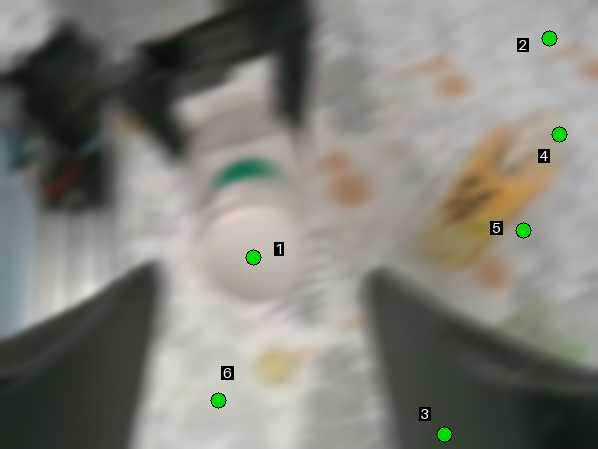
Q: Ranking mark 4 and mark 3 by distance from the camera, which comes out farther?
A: Mark 4
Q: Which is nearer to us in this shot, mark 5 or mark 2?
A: Mark 5
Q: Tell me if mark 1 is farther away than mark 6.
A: No
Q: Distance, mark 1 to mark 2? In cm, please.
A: Approx. 71.7 centimeters
